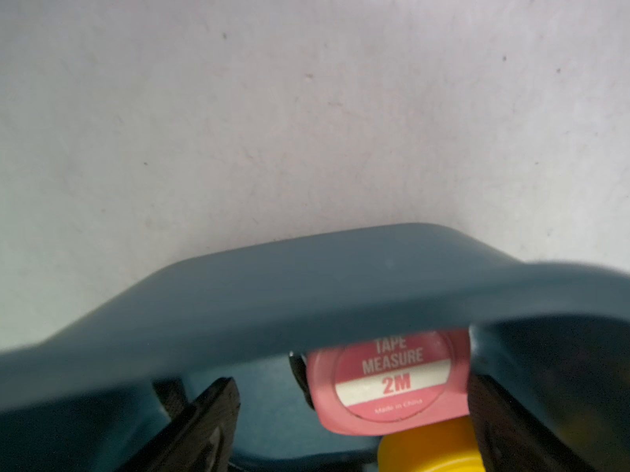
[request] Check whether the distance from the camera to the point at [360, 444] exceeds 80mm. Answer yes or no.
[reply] Yes.
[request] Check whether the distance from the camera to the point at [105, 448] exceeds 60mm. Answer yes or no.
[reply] Yes.
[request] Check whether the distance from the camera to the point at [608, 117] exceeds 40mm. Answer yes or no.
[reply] Yes.
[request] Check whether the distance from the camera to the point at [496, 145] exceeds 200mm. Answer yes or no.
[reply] No.
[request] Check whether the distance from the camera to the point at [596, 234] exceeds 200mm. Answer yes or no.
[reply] No.
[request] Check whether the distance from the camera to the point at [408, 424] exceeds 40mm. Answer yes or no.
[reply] Yes.
